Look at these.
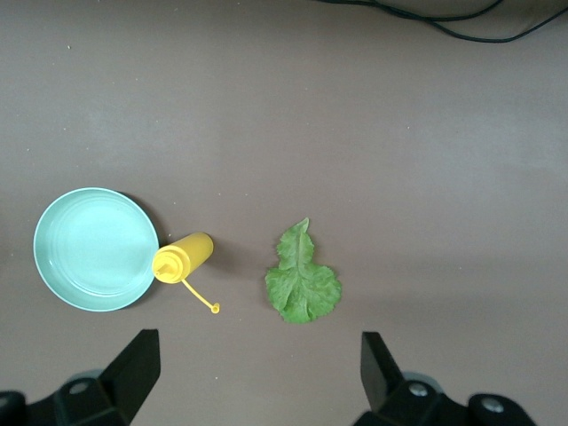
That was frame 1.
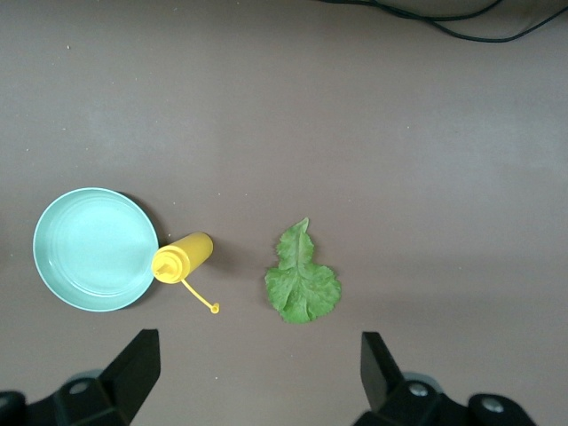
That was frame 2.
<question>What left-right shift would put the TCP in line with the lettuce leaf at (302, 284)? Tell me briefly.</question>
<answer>Something like 0.040 metres right.</answer>
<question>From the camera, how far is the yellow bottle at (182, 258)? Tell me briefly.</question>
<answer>The yellow bottle at (182, 258) sits about 0.418 metres away.</answer>
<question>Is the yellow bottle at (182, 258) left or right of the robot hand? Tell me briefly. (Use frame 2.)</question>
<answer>Left, as far as I can tell.</answer>
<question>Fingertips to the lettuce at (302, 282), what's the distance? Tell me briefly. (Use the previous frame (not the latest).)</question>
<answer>That's about 0.393 metres.</answer>
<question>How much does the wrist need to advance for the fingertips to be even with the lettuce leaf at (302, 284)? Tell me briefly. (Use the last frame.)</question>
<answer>Roughly 0.380 metres.</answer>
